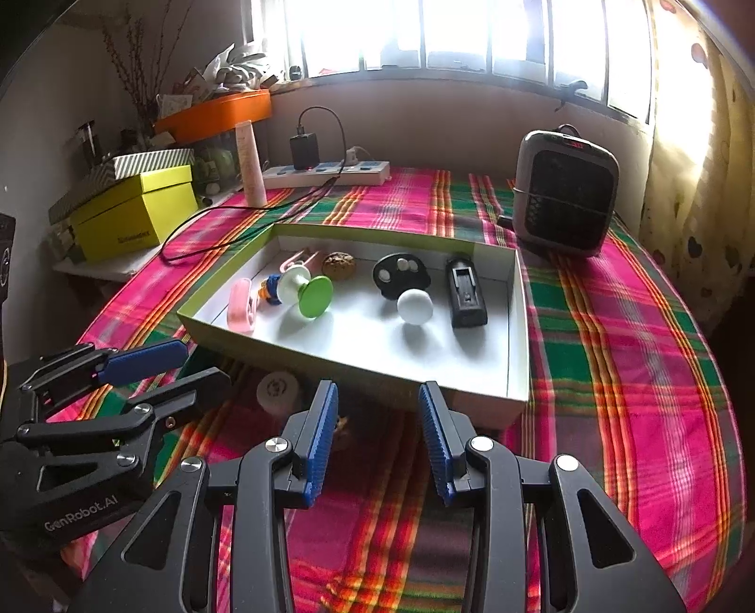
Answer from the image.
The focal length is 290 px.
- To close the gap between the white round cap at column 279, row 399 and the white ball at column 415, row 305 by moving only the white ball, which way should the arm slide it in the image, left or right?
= left
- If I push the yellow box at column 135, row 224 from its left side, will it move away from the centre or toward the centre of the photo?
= toward the centre
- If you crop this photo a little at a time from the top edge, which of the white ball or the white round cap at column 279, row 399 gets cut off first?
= the white ball
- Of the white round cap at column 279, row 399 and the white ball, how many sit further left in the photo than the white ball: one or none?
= one
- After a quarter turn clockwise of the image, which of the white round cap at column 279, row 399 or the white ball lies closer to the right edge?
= the white ball
